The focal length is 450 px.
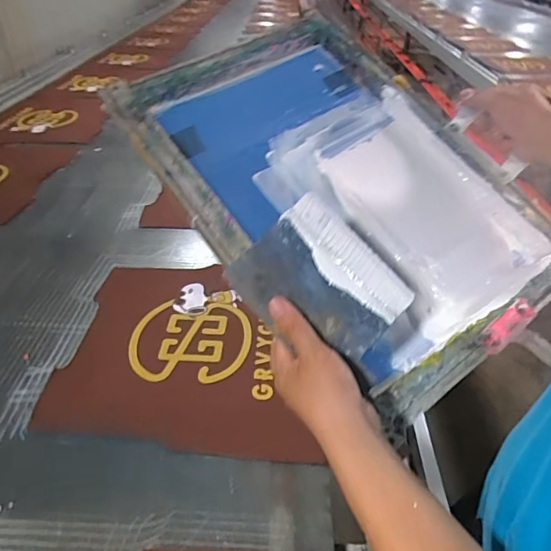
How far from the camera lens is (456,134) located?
25.42 inches

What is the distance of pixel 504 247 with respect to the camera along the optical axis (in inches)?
23.37

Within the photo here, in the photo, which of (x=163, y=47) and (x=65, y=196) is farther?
(x=163, y=47)

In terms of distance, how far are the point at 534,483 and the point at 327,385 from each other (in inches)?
6.05

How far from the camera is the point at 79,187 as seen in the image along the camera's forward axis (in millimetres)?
1096

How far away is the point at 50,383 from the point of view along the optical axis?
639 millimetres

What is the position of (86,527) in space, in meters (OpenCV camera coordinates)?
(-0.204, 0.272, 0.485)

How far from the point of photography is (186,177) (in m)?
0.55

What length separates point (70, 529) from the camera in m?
0.48

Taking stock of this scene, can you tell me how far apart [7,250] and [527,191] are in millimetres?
918

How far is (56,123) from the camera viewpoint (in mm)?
1526

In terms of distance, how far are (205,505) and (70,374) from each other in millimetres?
289

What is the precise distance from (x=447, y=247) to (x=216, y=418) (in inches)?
14.93

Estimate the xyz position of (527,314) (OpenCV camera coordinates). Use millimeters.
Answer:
(288, 45, 524)

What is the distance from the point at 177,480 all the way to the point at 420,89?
633mm

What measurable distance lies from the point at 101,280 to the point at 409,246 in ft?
1.82

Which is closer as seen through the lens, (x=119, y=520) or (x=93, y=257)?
(x=119, y=520)

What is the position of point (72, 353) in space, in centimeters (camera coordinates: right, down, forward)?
(-31.4, 12.0, 68.7)

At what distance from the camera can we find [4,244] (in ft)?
2.94

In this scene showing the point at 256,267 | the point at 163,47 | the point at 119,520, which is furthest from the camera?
the point at 163,47

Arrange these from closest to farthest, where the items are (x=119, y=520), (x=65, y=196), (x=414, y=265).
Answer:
(x=119, y=520) < (x=414, y=265) < (x=65, y=196)

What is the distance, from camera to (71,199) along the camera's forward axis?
105.9 centimetres
